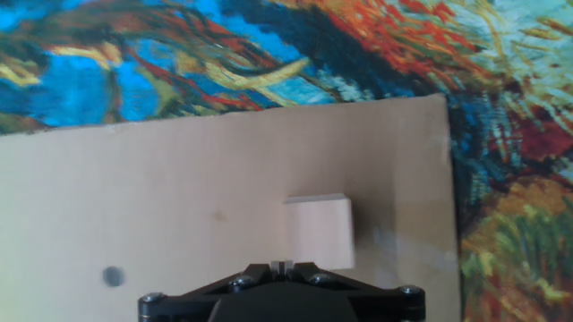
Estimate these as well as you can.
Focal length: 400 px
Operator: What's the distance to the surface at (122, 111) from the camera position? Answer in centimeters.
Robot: about 41.3 centimeters
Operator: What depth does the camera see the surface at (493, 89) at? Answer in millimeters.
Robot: about 409 millimeters
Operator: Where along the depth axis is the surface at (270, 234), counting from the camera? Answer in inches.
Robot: about 15.9 inches
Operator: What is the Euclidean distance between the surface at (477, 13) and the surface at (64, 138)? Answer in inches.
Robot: about 17.1 inches
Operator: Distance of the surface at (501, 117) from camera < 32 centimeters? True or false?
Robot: false
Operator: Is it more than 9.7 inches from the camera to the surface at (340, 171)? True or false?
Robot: true
